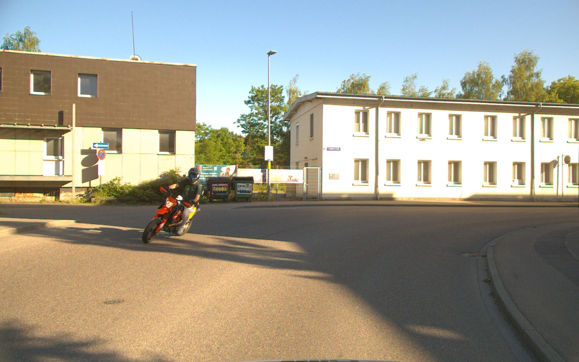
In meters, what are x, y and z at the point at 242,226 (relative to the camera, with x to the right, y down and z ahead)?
(-1.60, 1.43, 15.19)

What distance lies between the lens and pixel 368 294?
676cm

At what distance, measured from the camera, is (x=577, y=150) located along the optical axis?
34.8 m

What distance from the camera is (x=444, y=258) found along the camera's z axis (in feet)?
34.0

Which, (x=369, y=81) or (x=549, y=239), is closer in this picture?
(x=549, y=239)

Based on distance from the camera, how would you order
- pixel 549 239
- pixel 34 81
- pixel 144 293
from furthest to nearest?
pixel 34 81 → pixel 549 239 → pixel 144 293

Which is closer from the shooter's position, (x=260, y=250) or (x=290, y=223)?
(x=260, y=250)

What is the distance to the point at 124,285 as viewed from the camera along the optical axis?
681 centimetres

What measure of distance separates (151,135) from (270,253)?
1979 centimetres

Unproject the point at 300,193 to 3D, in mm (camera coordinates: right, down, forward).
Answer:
(506, 1173, 37915)

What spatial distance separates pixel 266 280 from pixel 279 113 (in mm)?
57203

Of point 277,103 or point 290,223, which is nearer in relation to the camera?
point 290,223

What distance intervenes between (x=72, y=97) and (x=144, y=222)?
1475cm

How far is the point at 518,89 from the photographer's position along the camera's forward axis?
71.0 metres

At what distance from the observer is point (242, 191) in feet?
93.3

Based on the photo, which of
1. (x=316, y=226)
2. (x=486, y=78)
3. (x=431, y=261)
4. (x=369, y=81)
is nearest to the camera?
(x=431, y=261)

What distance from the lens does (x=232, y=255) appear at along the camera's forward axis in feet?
31.2

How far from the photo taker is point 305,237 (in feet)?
42.2

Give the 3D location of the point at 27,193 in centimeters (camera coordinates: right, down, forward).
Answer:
(-1422, 79, 2596)

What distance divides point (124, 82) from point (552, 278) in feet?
81.5

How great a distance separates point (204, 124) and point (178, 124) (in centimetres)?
3352

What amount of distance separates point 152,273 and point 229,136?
186 ft

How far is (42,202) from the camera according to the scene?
25331mm
